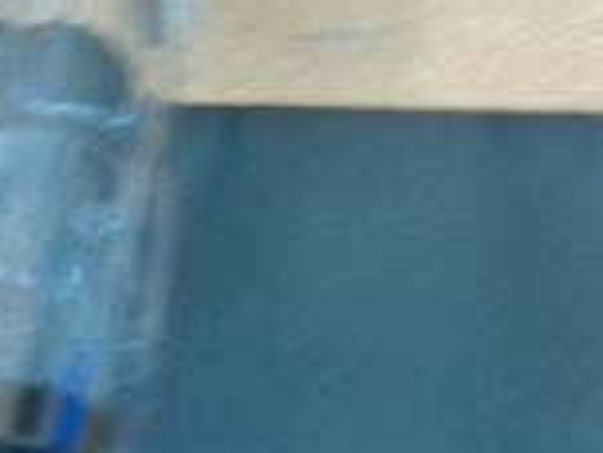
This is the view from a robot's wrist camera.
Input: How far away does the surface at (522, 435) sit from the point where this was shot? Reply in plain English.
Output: Close to 46.6 centimetres.
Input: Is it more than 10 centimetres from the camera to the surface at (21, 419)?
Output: yes
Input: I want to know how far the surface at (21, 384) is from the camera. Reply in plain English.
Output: It's roughly 23.1 centimetres from the lens.
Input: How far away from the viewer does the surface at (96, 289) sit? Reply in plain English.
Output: Maybe 25.3 centimetres.
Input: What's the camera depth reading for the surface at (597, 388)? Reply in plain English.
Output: Roughly 48.2 centimetres from the viewpoint.
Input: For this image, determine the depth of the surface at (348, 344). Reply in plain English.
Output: I'd estimate 48.7 centimetres.
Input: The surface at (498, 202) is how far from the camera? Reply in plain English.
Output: 53.6 centimetres, roughly.
